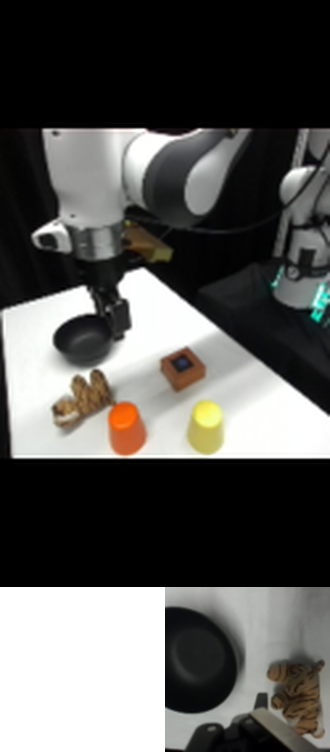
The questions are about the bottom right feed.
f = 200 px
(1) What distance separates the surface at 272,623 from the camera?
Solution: Roughly 34.3 centimetres from the viewpoint.
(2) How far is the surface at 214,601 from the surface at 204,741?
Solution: I get 30.2 centimetres.
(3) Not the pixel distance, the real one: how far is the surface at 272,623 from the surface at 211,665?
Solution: 13.8 centimetres
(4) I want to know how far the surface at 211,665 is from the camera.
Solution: It's roughly 39.5 centimetres from the lens.
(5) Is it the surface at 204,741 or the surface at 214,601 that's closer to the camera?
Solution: The surface at 204,741 is the nearer one.
